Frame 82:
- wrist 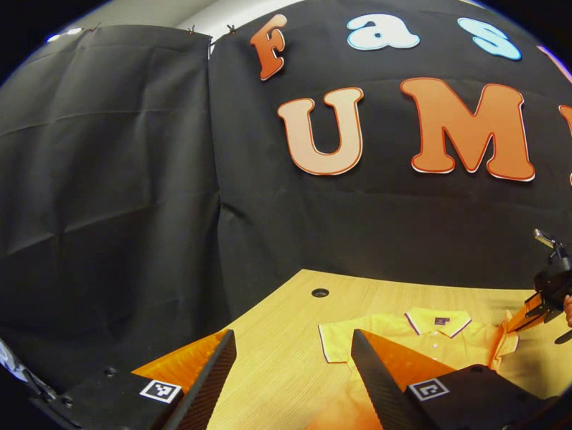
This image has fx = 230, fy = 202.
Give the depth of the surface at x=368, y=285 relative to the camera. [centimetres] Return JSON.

{"result_cm": 66.9}

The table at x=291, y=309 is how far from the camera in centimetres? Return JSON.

{"result_cm": 58.7}

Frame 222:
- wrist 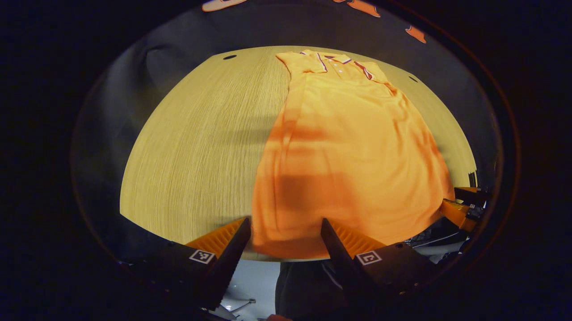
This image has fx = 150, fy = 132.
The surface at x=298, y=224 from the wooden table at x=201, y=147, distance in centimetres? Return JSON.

{"result_cm": 17.9}

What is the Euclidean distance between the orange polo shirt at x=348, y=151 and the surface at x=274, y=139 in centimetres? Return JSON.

{"result_cm": 10.1}

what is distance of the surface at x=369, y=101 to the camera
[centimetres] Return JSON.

{"result_cm": 21.8}

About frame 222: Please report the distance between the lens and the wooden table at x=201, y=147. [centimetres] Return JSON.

{"result_cm": 18.5}

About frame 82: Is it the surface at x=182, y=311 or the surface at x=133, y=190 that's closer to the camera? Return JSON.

{"result": "surface at x=133, y=190"}

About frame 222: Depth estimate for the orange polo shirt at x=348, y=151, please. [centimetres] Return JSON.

{"result_cm": 17.8}

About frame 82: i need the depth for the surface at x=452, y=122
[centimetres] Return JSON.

{"result_cm": 44.1}

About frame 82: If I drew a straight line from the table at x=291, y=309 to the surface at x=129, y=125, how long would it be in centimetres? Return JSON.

{"result_cm": 83.3}

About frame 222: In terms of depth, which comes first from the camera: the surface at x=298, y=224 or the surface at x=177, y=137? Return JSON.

{"result": "surface at x=298, y=224"}

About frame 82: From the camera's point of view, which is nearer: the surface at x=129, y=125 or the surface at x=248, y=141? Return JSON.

{"result": "surface at x=129, y=125"}

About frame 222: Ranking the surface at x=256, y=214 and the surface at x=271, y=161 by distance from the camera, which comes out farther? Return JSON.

{"result": "surface at x=271, y=161"}

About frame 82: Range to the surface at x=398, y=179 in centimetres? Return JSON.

{"result_cm": 58.6}

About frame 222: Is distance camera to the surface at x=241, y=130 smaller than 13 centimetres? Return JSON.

{"result": false}

